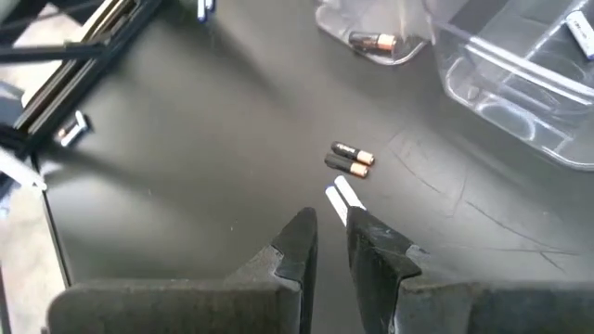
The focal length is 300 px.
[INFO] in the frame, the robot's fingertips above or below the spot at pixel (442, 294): Above
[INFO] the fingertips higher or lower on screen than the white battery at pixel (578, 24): Lower
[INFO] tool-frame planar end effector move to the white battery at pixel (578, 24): Right: 9in / up: 3in
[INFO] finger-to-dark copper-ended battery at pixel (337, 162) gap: 7in
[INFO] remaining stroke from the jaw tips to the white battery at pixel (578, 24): 7in
